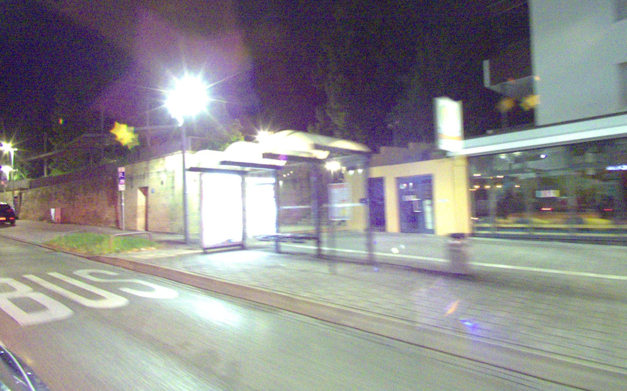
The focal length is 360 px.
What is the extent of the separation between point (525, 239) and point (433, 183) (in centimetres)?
566

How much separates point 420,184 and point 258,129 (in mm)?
49378

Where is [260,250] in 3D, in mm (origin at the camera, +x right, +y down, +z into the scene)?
(-1514, 1543, 10538)

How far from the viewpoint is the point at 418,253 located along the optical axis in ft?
30.4

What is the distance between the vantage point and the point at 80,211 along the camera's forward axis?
2283 centimetres

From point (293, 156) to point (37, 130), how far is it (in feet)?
204

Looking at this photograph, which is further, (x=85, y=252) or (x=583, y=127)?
(x=85, y=252)

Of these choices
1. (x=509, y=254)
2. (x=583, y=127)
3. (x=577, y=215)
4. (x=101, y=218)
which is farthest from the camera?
(x=101, y=218)

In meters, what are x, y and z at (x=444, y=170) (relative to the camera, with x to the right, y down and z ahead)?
(4.66, -0.85, 13.02)

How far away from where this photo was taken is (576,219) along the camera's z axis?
34.7 feet

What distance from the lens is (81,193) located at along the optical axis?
2301 cm

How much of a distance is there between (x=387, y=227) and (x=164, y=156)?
10507 millimetres

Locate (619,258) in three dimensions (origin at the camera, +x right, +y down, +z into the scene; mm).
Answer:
(6617, 1315, 7921)

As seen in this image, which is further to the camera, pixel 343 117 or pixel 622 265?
pixel 343 117

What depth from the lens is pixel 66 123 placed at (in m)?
47.9

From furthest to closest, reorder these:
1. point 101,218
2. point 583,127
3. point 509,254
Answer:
point 101,218 > point 583,127 > point 509,254

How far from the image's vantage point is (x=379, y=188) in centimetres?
1731

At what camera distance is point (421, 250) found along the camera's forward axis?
32.3 feet

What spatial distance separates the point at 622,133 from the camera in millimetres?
9592

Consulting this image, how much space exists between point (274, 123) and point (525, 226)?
171ft

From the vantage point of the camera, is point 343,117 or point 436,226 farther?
point 343,117

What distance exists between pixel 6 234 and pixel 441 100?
21249mm

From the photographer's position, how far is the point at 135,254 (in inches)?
386
